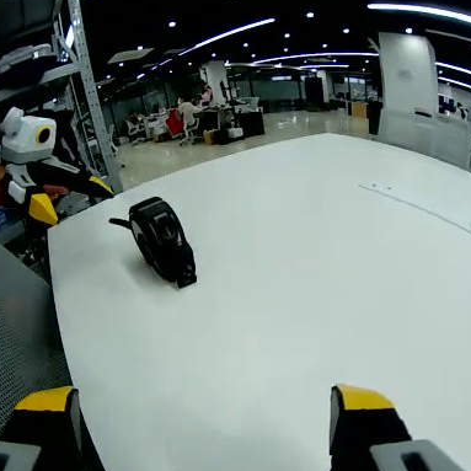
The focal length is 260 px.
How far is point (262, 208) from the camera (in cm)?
42.0
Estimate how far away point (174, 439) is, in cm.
15.6
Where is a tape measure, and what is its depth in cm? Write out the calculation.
Location: (162, 241)
Endpoints: (133, 206), (196, 275)
Size in pixels = √((196 − 133)² + (275 − 206)²) = 93 px
Physical size ≈ 10.9 cm
Depth = focal length × physical size / size in pixels = 260 × 10.9 / 93 = 30.5 cm
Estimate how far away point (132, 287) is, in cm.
30.8
